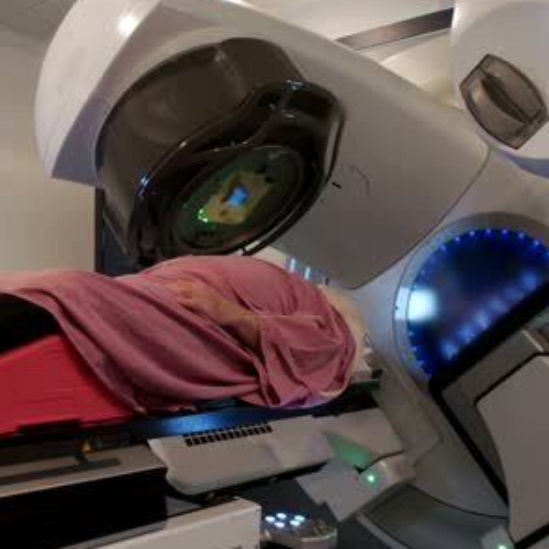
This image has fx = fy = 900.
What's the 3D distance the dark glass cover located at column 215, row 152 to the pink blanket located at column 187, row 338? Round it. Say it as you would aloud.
Forty-four centimetres.

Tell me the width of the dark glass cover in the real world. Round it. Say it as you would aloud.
Sixty-one centimetres.

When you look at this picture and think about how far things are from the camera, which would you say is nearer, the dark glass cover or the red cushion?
The red cushion.

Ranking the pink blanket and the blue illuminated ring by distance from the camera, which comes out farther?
The blue illuminated ring.

